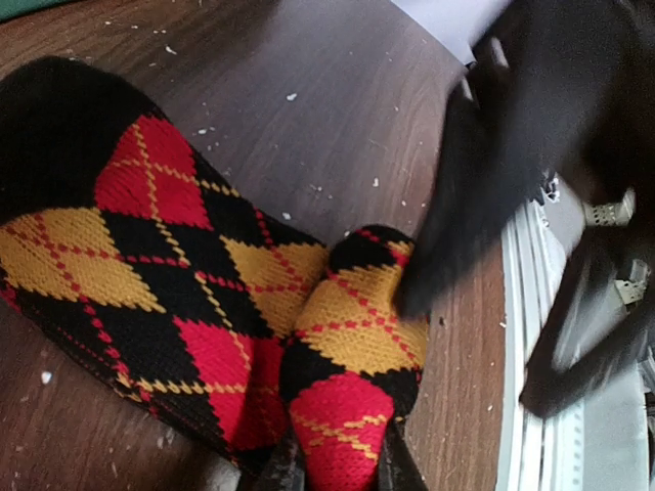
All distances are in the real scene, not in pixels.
1. Determine the distance from the point at [529, 320] to the point at [367, 91]. No need to be exact.
20 cm
2. Determine the distance from the black argyle sock @ [174, 256] to the point at [384, 395]. No need to be exact.
6 cm
3. Determine the distance from the point at [257, 472] to the point at [311, 228]. No need to be exact.
9 cm
4. Determine the distance from the point at [223, 198] to the point at [527, 387]. No need to be exact.
11 cm
5. In this image, is the black argyle sock @ [174, 256] over 10 cm away from the camera?
No
6. How much distance separates the camera from the point at [527, 387]? No need to be exact.
8 cm
7. For this image, is the point at [367, 91] less than 12 cm away from the camera?
No
